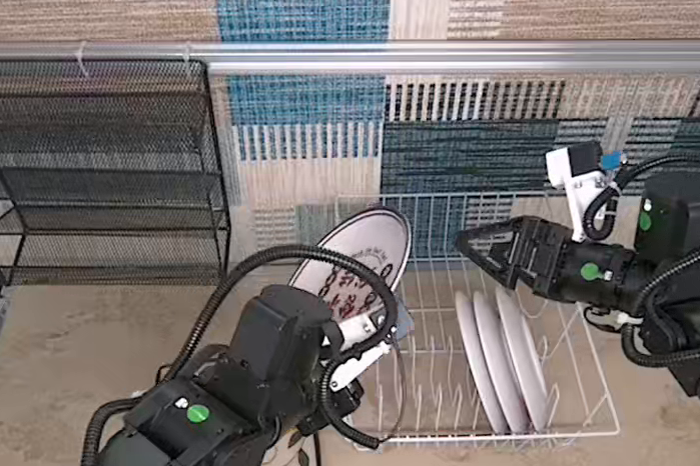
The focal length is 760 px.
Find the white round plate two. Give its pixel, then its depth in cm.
(483, 379), 89.7 cm
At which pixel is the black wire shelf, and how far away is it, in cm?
(86, 172), 112.1 cm
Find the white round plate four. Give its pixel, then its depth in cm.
(520, 340), 93.2 cm
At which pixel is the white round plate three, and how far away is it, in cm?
(496, 346), 92.0 cm
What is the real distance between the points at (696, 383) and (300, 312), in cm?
31.0
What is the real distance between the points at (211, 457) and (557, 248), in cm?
35.6
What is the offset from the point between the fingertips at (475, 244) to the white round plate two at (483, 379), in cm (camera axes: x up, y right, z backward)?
-14.2, 3.6, -13.8
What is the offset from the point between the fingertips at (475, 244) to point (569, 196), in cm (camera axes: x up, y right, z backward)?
3.5, 7.2, 7.0
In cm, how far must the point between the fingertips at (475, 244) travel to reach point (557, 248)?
11.0
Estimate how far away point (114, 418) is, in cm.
52.8
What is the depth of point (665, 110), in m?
1.06
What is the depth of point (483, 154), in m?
1.12
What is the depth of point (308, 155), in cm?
111.3
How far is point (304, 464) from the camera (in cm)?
95.9
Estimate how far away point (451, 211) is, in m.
1.19
